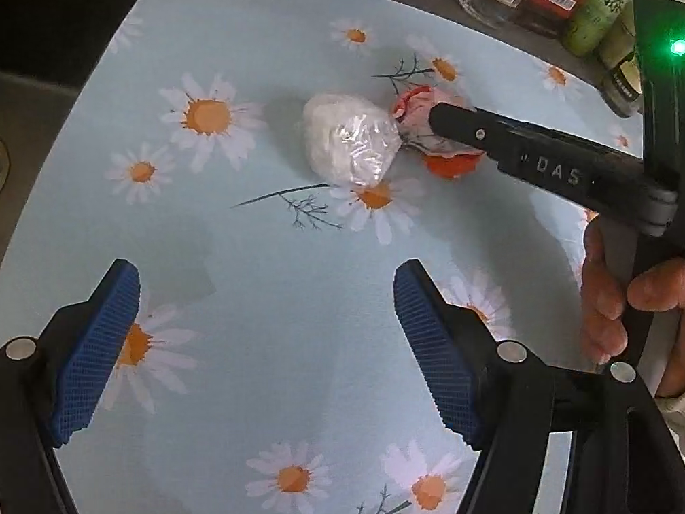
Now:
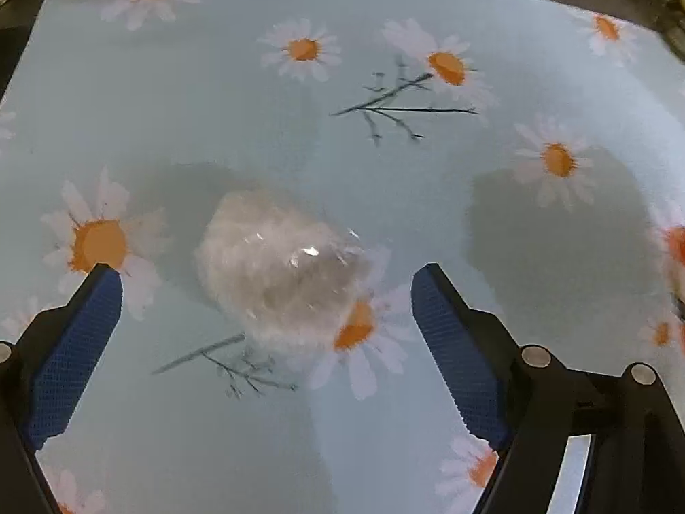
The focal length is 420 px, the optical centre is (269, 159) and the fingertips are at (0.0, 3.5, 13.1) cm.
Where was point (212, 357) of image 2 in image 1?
[286, 197]
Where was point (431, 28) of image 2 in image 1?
[438, 44]
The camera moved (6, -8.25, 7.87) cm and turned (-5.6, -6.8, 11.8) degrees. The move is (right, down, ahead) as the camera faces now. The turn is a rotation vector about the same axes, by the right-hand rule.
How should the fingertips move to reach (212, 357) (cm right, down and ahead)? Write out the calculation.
Match in image 1: (286, 197)
Lens distortion: too large to triangulate
Depth: about 14.9 cm
Right of the camera: about -2.2 cm
Down from the camera: about 7.7 cm
Offset = (right, down, depth) - fingertips = (-2.2, 7.7, 14.9) - (0.0, 3.5, 13.1) = (-2.2, 4.2, 1.8) cm
If I closed now, would that point be between the fingertips? no
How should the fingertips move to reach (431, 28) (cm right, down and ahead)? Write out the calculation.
Match in image 1: (438, 44)
Lens distortion: too large to triangulate
Depth: about 21.2 cm
Right of the camera: about 9.0 cm
Down from the camera: about -7.2 cm
Offset = (right, down, depth) - fingertips = (9.0, -7.2, 21.2) - (0.0, 3.5, 13.1) = (9.0, -10.7, 8.1) cm
If I closed now, would that point be between the fingertips? no
